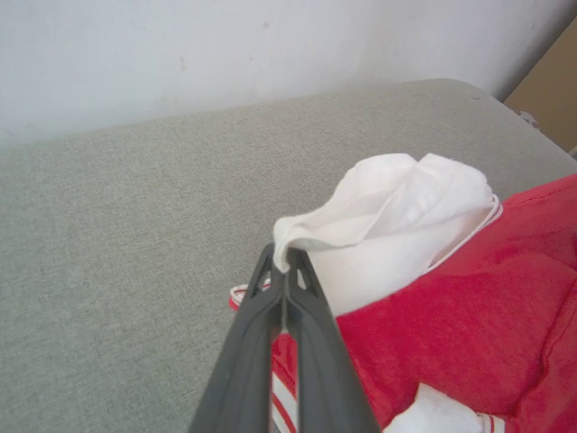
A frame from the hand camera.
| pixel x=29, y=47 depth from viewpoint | 31.5 centimetres |
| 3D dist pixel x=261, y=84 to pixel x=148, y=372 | 45.8 centimetres |
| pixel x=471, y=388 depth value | 19.7 centimetres |
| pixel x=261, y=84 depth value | 50.4 centimetres |
